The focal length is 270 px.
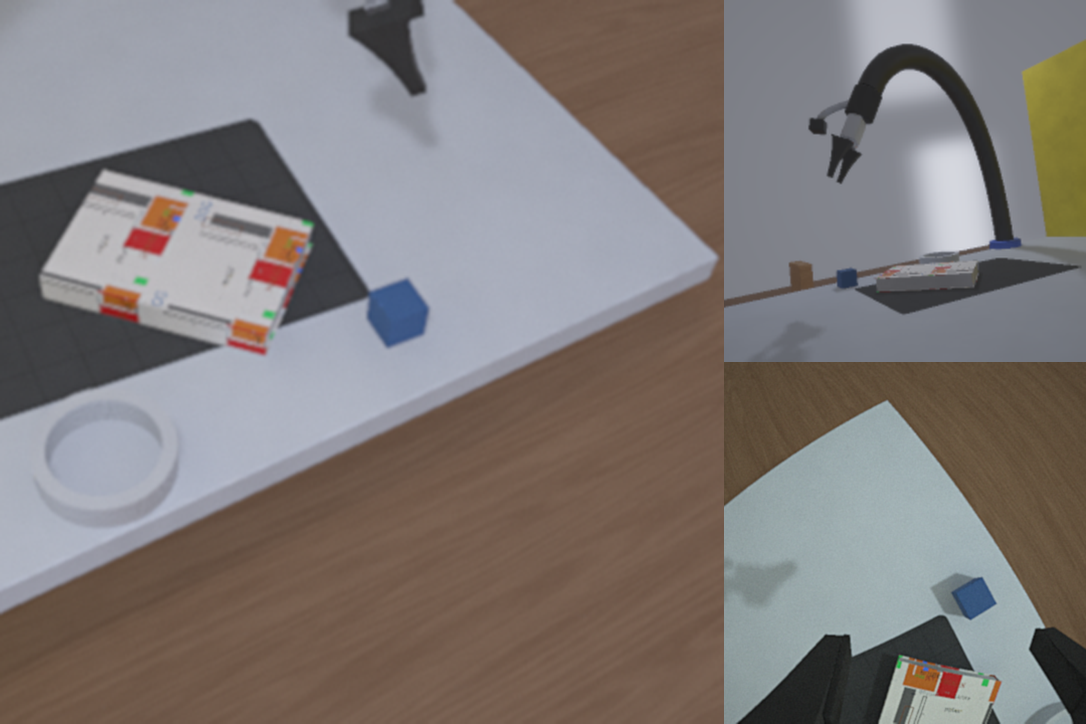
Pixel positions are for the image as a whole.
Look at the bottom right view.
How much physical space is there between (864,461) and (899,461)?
4.5 centimetres

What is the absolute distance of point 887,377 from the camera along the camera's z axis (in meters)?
1.175

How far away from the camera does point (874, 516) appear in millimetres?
309

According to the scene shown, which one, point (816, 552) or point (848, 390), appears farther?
point (848, 390)

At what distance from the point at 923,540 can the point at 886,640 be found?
0.121 metres

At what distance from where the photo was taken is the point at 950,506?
0.309 m

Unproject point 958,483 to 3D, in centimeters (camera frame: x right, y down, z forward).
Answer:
(22.5, -24.8, 107.1)

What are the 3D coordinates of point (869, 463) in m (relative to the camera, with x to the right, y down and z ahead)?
(-0.044, -0.101, 0.321)

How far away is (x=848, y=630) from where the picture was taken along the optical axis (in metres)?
0.288

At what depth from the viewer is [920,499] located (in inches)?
12.26

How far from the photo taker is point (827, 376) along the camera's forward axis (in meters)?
1.190

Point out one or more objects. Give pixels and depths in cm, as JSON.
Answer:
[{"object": "block", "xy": [974, 597], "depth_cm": 26.0}]

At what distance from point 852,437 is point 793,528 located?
14.2 centimetres

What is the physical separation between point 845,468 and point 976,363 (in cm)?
132.9

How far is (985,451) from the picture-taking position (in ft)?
3.588

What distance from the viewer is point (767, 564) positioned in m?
0.302
